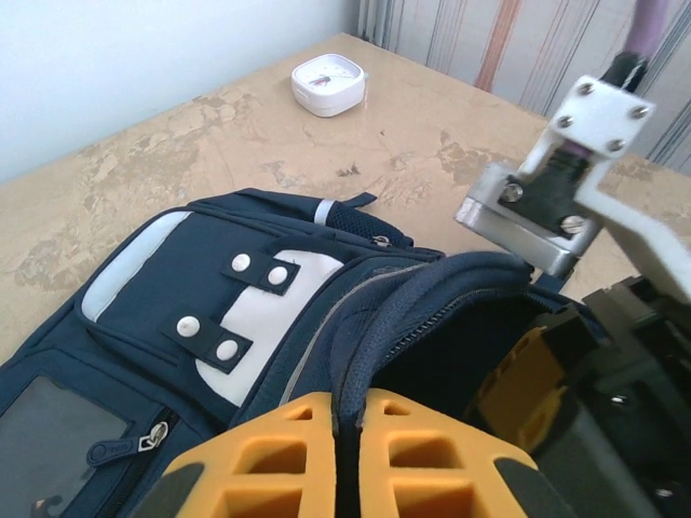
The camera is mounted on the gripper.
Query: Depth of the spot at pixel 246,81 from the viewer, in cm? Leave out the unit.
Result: 65.0
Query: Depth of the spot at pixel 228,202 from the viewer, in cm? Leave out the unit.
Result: 37.7
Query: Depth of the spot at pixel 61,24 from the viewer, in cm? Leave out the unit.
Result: 47.9
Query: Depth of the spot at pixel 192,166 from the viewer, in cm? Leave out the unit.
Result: 51.1
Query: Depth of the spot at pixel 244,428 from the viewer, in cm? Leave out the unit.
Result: 7.3
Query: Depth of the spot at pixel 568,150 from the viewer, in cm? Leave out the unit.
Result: 11.8
